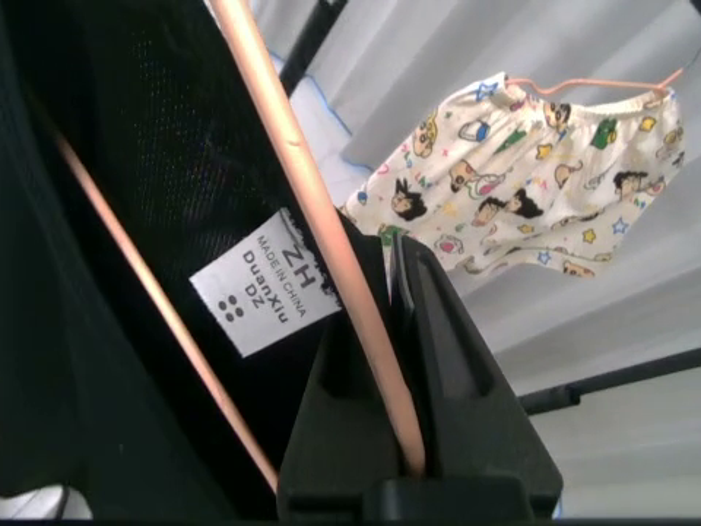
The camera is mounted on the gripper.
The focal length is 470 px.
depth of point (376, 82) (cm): 156.9
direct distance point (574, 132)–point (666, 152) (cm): 11.1
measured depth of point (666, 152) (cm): 55.7
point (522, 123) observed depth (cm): 55.7
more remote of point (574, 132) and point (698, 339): point (698, 339)
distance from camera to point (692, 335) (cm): 105.9
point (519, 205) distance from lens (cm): 64.9
